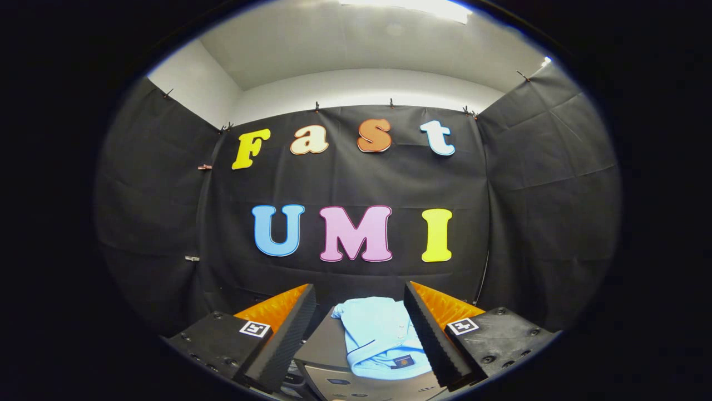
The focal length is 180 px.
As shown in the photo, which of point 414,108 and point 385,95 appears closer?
point 414,108

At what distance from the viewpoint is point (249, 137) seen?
104.4 centimetres

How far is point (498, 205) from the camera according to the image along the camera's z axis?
0.826 meters

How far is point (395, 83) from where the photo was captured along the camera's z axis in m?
1.222

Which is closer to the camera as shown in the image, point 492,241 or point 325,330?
point 325,330

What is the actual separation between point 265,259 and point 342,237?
454 millimetres

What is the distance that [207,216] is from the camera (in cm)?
90.9

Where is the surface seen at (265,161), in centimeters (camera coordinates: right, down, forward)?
(-59.1, -33.3, 98.3)

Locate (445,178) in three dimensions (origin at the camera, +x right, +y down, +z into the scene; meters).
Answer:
(0.459, -0.186, 0.905)

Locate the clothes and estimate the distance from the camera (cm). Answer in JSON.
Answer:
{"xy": [378, 337], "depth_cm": 27.9}

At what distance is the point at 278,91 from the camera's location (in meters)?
1.310

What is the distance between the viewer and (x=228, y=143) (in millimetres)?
1052

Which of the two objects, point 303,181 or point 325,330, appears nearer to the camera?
point 325,330

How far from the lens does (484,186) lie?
0.886 meters

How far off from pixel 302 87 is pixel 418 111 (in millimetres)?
1114

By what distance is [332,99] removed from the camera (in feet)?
3.931

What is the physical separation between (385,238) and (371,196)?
0.810ft

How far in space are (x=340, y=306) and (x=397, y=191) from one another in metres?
0.664

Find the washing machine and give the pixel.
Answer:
(334, 356)
